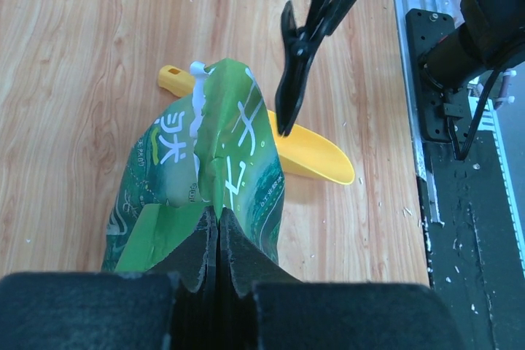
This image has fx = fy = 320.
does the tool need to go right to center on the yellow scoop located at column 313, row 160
Yes.
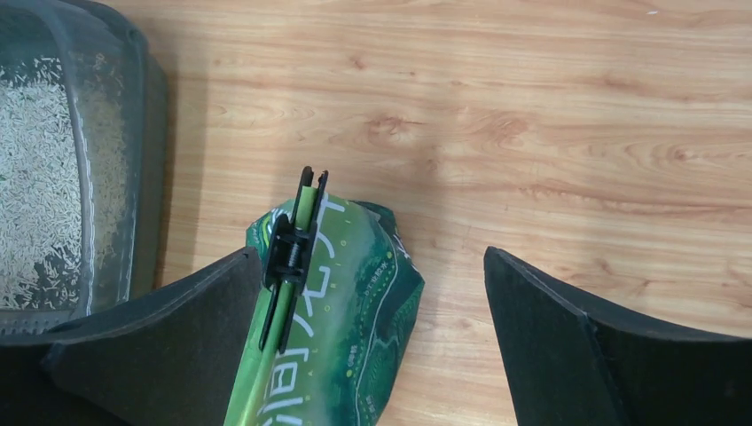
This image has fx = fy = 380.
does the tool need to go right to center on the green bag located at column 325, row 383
No.
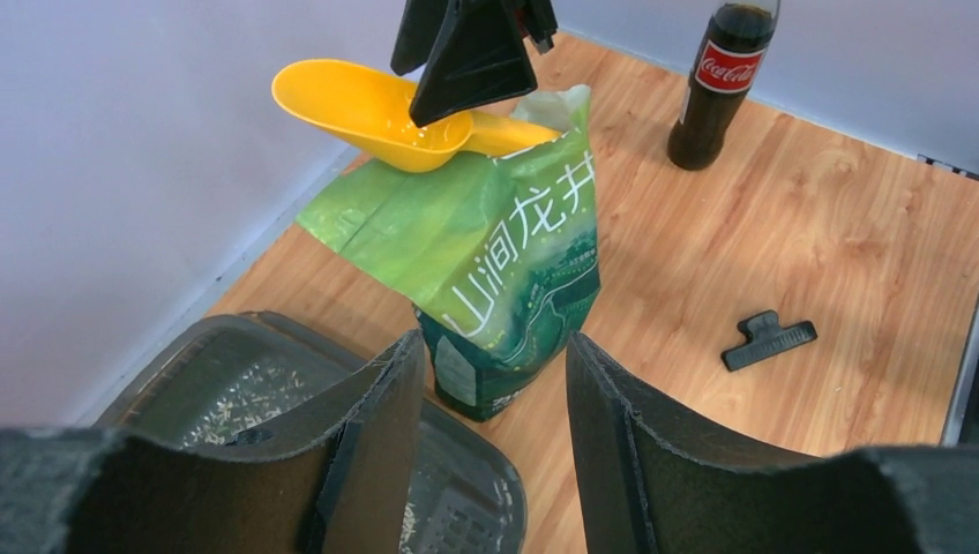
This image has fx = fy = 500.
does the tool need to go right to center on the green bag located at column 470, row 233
No.
